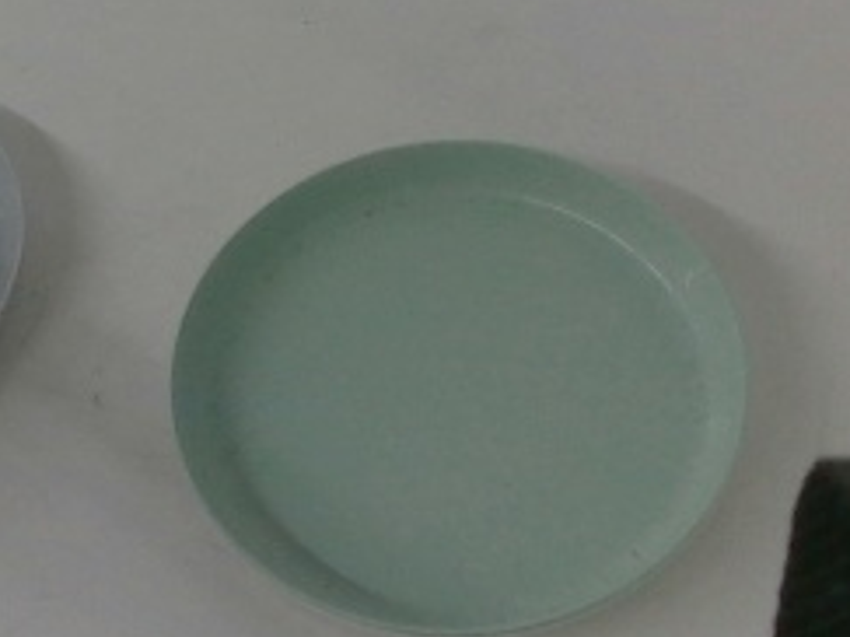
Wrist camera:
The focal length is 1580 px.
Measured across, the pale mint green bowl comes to 18.5 centimeters.
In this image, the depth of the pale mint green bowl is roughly 53.2 centimeters.
